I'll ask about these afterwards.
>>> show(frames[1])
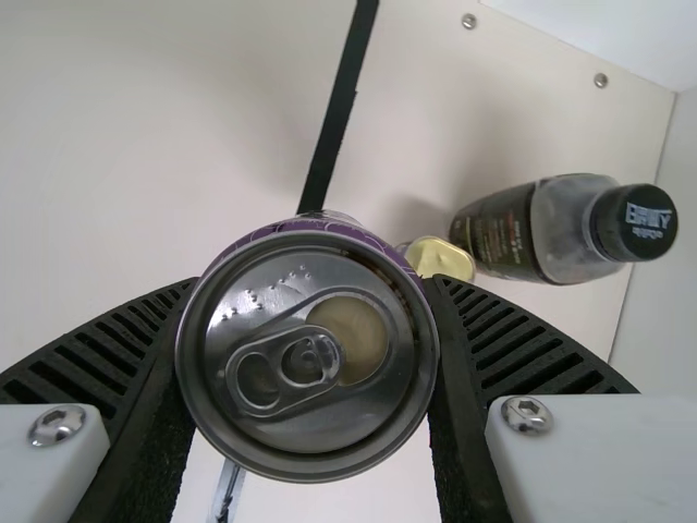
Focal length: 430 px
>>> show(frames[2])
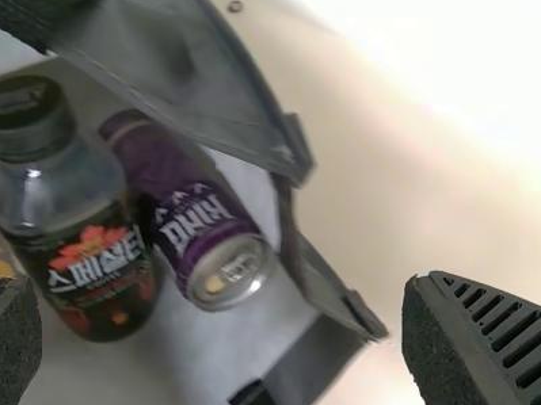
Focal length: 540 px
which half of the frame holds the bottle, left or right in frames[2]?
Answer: left
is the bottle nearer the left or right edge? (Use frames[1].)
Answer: right
